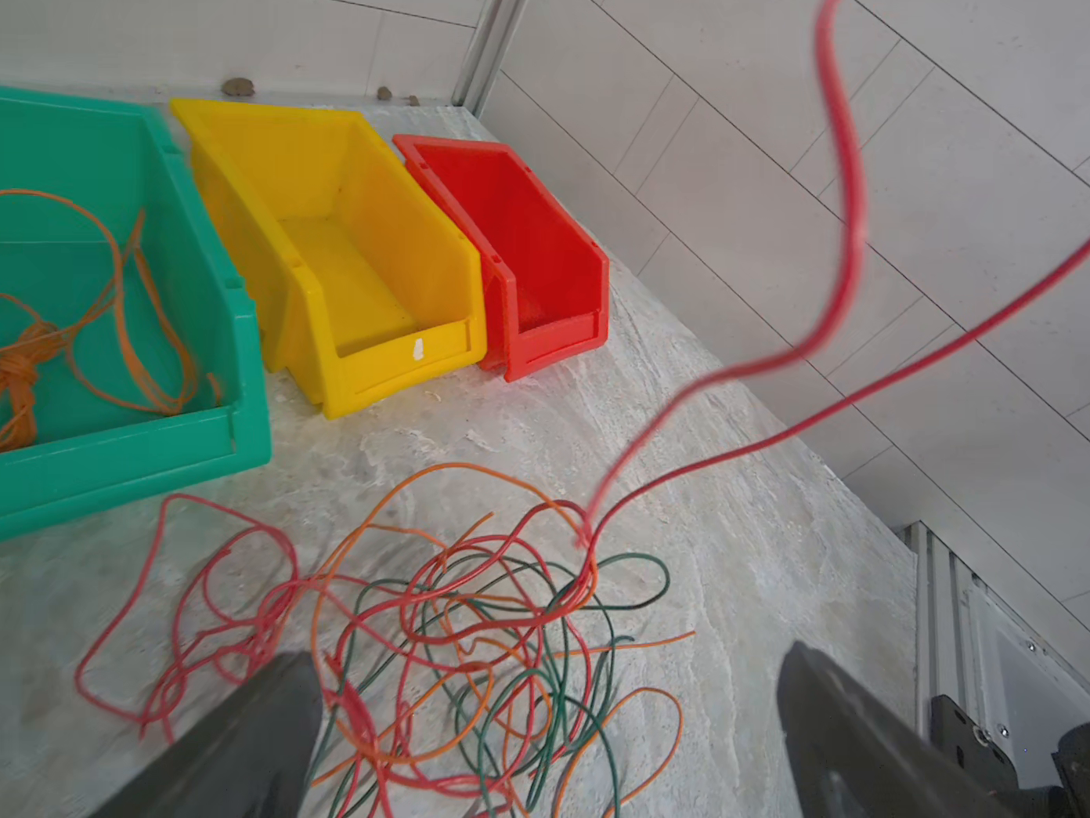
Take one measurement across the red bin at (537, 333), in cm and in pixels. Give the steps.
Real size ≈ 18.1 cm
Edges: (478, 142), (562, 360)
Size in pixels = √((562 - 478)² + (360 - 142)²) = 234 px
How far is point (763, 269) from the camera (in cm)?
57.3
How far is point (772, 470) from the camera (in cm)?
49.2
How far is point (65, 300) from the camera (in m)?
0.264
